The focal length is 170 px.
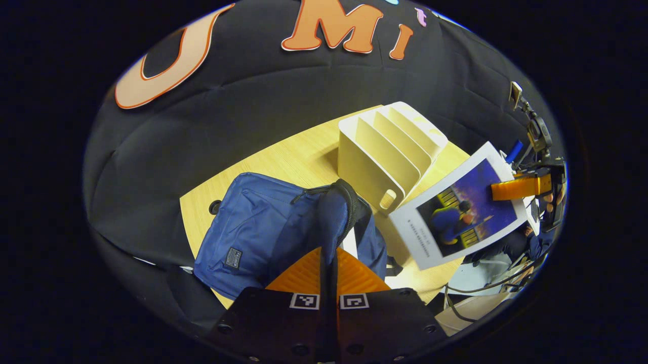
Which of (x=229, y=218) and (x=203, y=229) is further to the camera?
(x=203, y=229)

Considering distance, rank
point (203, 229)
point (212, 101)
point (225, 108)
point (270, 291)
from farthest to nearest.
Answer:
point (203, 229) → point (225, 108) → point (212, 101) → point (270, 291)

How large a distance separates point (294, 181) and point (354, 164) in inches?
7.95

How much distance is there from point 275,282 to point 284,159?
1.699 feet

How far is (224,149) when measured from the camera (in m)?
0.447

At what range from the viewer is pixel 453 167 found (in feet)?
1.702

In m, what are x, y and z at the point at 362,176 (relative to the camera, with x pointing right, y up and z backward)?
(0.101, 0.025, -0.401)

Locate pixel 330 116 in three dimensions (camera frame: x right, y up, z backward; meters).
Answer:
(0.038, 0.351, -0.665)

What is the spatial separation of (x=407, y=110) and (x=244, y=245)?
0.669 meters

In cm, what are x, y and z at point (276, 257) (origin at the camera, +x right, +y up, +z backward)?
(-9.0, -16.0, -27.8)

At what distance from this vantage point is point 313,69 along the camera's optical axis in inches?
15.14

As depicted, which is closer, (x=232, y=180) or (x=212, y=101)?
(x=212, y=101)

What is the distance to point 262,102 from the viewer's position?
1.312 ft

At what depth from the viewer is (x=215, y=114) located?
32.8 centimetres

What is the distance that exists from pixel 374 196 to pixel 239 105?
18.30 inches

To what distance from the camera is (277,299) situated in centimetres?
5.9

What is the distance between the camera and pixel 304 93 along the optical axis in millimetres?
466

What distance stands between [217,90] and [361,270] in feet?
1.552

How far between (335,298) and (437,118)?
61.75 inches

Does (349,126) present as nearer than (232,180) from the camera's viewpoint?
Yes

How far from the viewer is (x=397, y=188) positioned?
31.3 centimetres

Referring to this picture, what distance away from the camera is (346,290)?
0.074 metres

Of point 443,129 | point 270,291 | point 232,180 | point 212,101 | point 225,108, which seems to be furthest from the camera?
point 443,129
